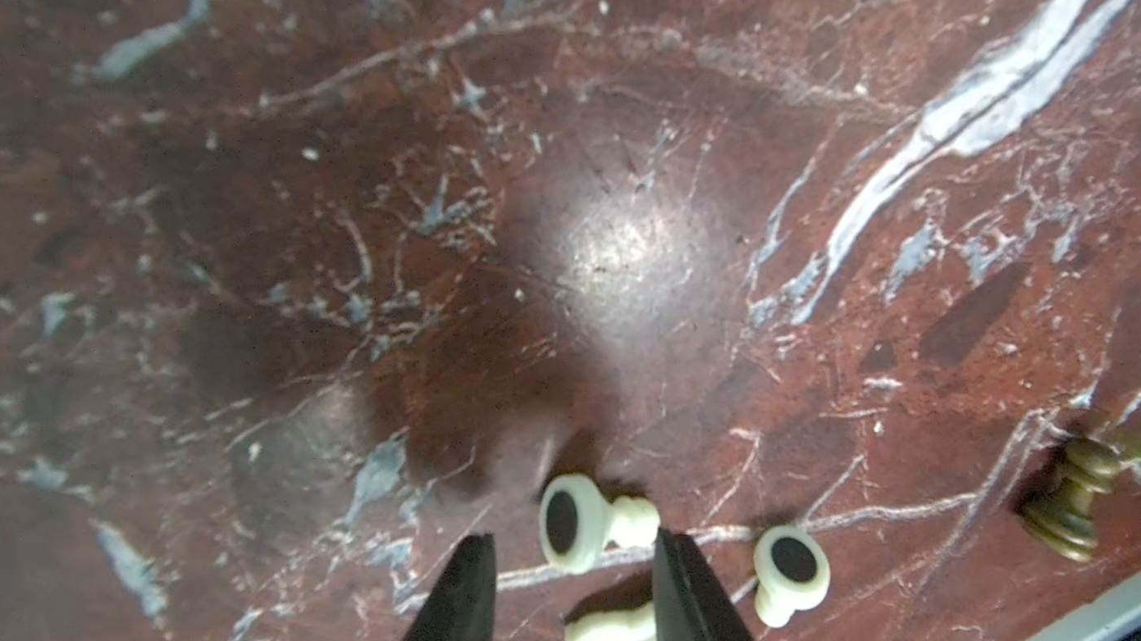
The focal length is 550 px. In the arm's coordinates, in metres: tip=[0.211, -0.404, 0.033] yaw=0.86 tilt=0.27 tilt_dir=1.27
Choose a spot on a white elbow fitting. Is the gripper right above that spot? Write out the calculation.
White elbow fitting: pixel (583, 522)
Where the gripper would land: (566, 531)
Gap right in the image ≈ 0.002 m
Gap up in the image ≈ 0.002 m
Image right, in the arm's axes = (cos(yaw), sin(yaw)) = (cos(0.86), sin(0.86)) = (0.652, 0.758)
Image up, in the arm's axes = (-sin(yaw), cos(yaw)) = (-0.758, 0.652)
Move = gap right × image right + gap up × image up = 0.002 × (0.652, 0.758) + 0.002 × (-0.758, 0.652) = (0.000, 0.003) m
New position = tip + move = (0.211, -0.404) + (0.000, 0.003) = (0.211, -0.401) m
Length of the move = √(0.000² + 0.003²) = 0.003 m
Lined up (within 0.02 m)? 0.003 < 0.02, so yes
